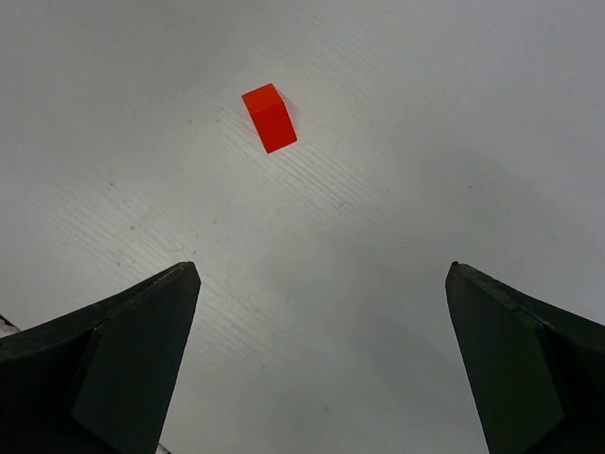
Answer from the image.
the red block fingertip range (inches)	6.9
